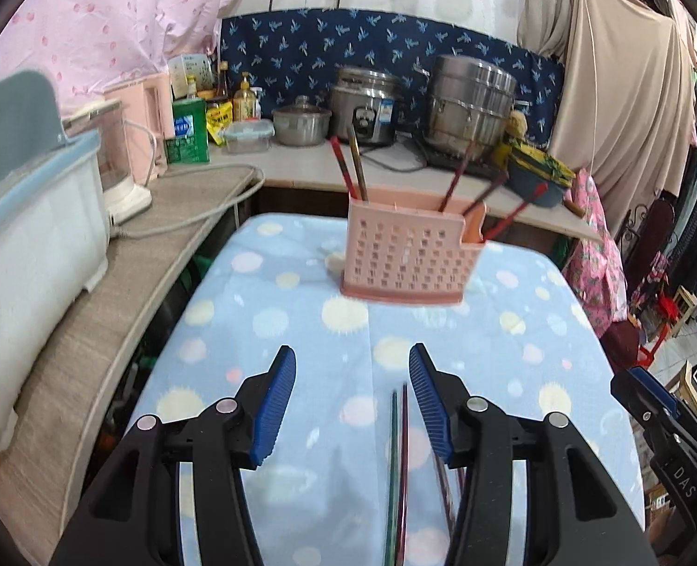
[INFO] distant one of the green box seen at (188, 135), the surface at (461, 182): the surface at (461, 182)
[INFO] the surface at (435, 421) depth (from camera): 8.1 cm
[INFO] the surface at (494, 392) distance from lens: 29.8 cm
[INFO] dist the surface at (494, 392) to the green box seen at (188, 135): 79.2 cm
